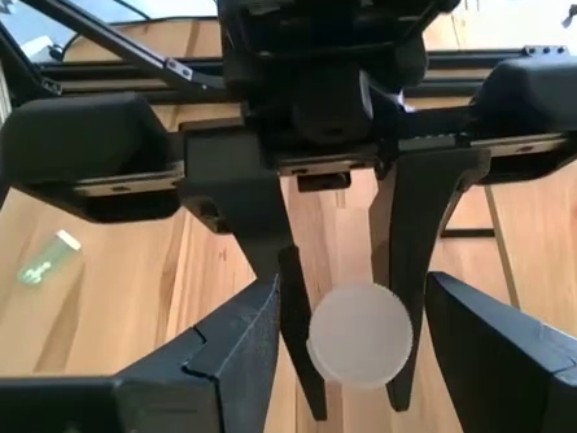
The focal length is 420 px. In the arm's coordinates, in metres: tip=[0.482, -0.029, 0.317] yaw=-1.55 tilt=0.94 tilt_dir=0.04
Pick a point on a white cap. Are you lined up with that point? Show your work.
White cap: at (357, 333)
Going straight down, the gripper lands at: (360, 287)
Error right in the picture ≈ -0.001 m
Error up in the picture ≈ -0.012 m
Picture right, in the arm's axes = (cos(yaw), sin(yaw)) = (cos(-1.55), sin(-1.55)) = (0.021, -1.000)
Picture up, in the arm's axes = (-sin(yaw), cos(yaw)) = (1.000, 0.021)
Move = error right × picture right + error up × picture up = -0.001 × (0.021, -1.000) + (-0.012) × (1.000, 0.021) = (-0.012, 0.001) m
Goal = tip + move = (0.482, -0.029) + (-0.012, 0.001) = (0.470, -0.028) m
Distance to move = √((-0.012)² + 0.001²) = 0.012 m
Lined up (within 0.02 m)? 0.012 < 0.02, so yes
